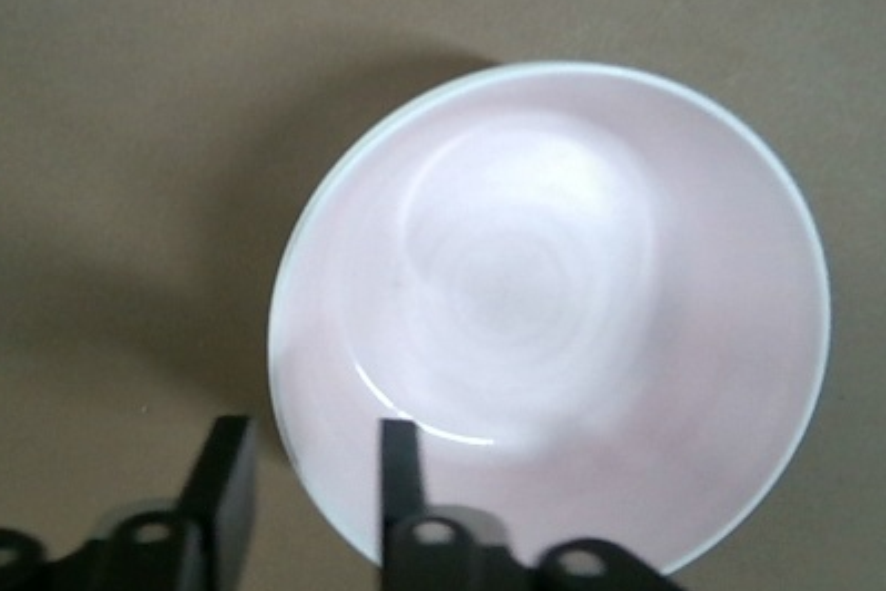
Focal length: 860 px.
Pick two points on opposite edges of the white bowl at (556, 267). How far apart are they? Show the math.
Physical span ~ 11.9 cm
Edges: (275, 303), (827, 324)
Span in pixels = sqrt((827 - 275)**2 + (324 - 303)**2) = 552 px
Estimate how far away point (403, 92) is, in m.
0.212
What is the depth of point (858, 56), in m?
0.221
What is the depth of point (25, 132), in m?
0.208
